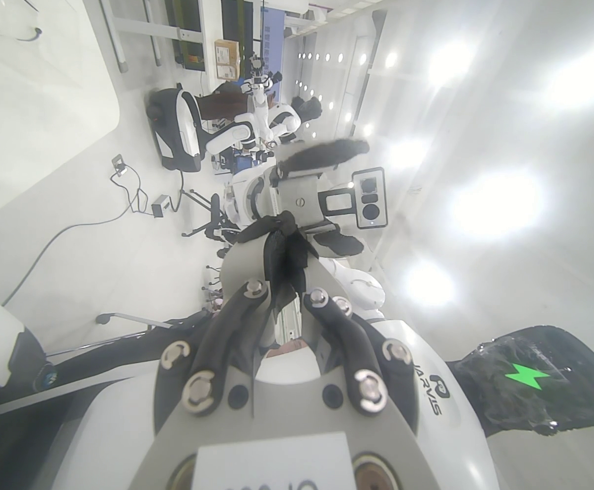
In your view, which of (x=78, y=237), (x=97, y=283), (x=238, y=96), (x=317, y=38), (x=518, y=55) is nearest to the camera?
(x=78, y=237)

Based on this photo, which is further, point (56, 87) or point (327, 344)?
point (56, 87)

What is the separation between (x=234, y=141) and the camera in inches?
86.63

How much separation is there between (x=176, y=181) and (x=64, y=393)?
253.0 cm

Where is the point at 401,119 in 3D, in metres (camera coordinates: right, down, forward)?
(2.420, -2.941, 5.125)

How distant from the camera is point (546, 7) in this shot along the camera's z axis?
3109mm

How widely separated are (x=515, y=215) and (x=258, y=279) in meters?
4.943

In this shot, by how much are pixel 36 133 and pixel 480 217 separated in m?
5.209

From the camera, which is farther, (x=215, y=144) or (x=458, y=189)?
(x=458, y=189)

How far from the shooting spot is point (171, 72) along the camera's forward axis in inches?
89.45

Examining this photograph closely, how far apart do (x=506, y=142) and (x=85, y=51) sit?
16.833 feet

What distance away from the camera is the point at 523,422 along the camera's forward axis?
1.305 ft

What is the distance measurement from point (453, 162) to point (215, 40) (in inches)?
179.55

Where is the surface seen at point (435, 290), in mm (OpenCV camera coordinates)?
(2966, 964, 4845)

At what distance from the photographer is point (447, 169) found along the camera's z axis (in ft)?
14.526

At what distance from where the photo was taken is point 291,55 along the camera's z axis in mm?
6750

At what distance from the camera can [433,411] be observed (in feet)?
1.077

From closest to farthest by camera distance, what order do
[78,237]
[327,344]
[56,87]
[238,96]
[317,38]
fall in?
[327,344], [56,87], [78,237], [238,96], [317,38]

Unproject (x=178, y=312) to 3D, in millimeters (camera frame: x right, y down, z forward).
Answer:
(-1463, 818, 2683)

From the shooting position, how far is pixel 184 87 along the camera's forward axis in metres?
2.675

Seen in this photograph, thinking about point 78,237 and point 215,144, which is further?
point 215,144

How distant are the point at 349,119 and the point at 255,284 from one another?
25.008 feet

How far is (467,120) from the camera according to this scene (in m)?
4.064
